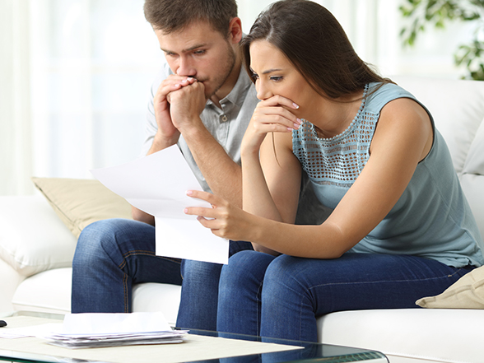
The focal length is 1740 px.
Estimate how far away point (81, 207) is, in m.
4.20
